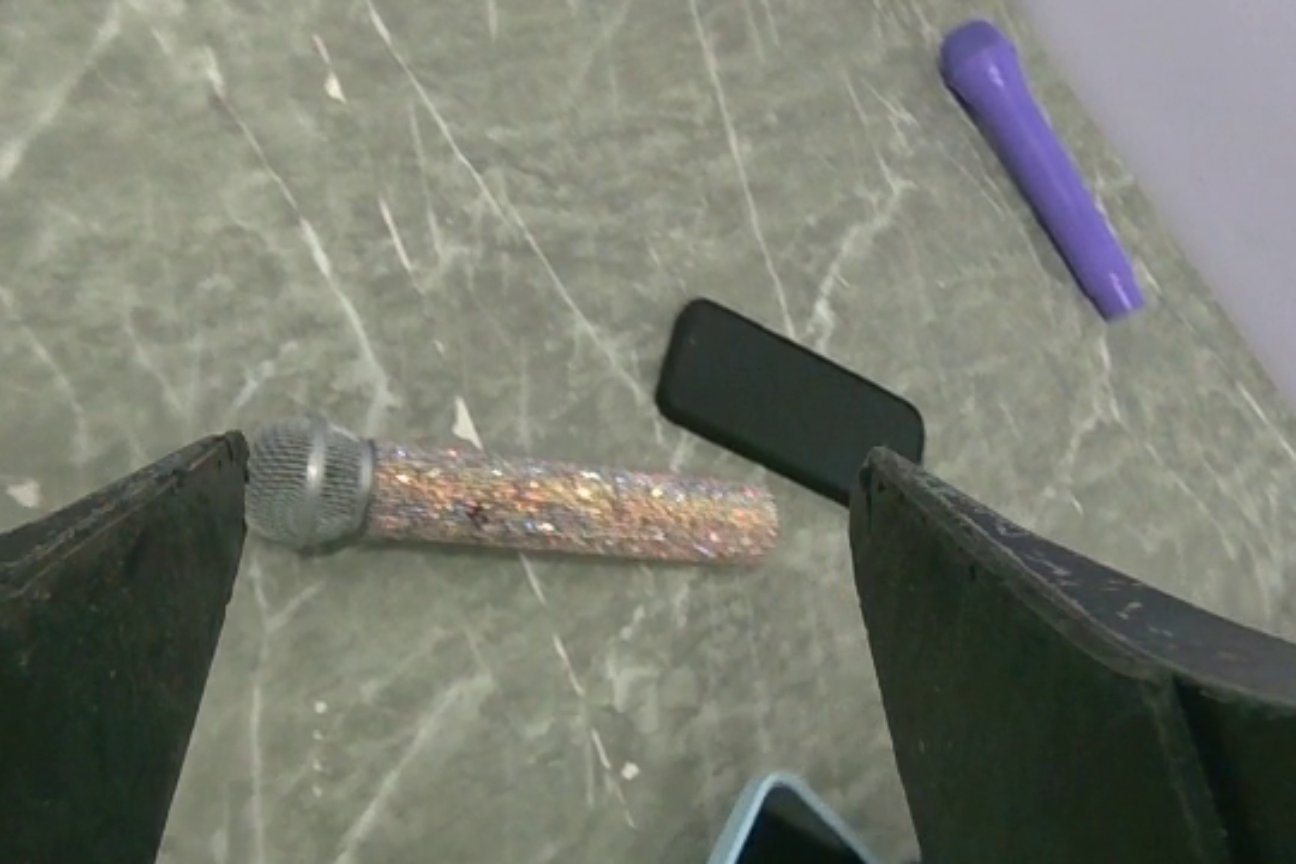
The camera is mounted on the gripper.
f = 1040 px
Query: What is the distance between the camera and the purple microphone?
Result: About 73.0 cm from the camera.
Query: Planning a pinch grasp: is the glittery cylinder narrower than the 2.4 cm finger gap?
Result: Nope.
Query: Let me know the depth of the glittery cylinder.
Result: It's roughly 40.4 cm from the lens.
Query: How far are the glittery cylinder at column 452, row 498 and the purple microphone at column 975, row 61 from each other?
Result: That's roughly 52.9 cm.
